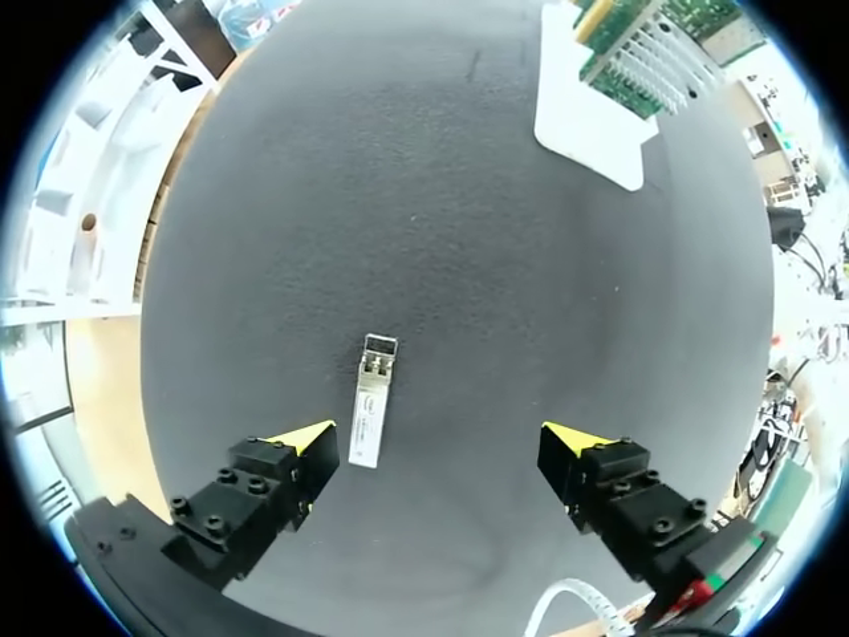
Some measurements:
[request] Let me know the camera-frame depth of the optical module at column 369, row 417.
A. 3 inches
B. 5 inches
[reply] B
